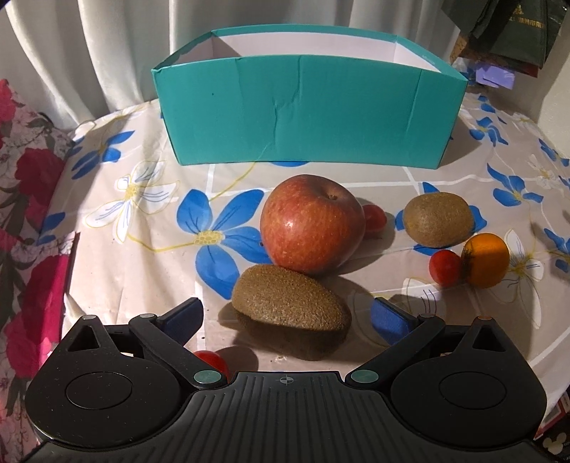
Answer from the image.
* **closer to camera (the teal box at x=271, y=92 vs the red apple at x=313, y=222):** the red apple
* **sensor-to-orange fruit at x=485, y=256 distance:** 149 millimeters
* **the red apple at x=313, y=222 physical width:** 62 millimeters
